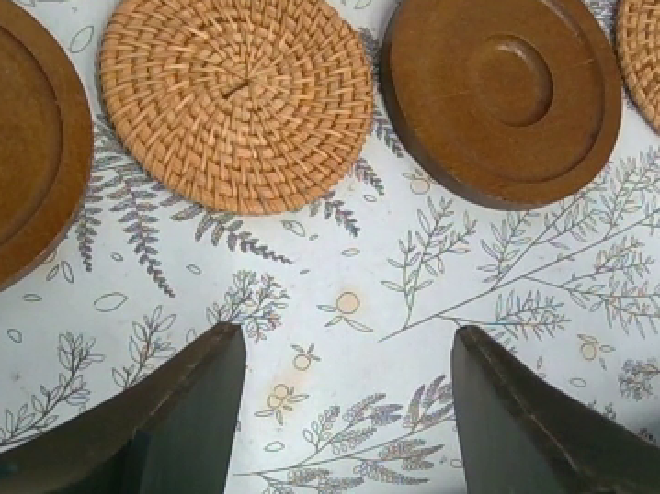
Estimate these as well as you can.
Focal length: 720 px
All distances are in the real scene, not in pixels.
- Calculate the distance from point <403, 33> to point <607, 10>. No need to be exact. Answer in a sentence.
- From point <403, 33> to point <607, 10> it is 11 cm.
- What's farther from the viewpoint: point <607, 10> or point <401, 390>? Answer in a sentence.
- Comparing how far point <607, 10> and point <401, 390> are from the camera, the farther is point <607, 10>.
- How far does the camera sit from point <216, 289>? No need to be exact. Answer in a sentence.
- The depth at point <216, 289> is 25 cm.
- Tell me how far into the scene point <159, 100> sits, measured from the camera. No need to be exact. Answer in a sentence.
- The z-distance from the camera to point <159, 100> is 25 cm.
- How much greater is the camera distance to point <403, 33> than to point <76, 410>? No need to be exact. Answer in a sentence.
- Point <403, 33> is farther from the camera than point <76, 410> by 5 cm.
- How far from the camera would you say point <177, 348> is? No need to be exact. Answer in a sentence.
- The distance between the lens and point <177, 348> is 24 cm.
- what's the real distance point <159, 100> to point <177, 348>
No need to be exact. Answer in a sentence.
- Measured point to point, point <159, 100> and point <177, 348> are 8 cm apart.
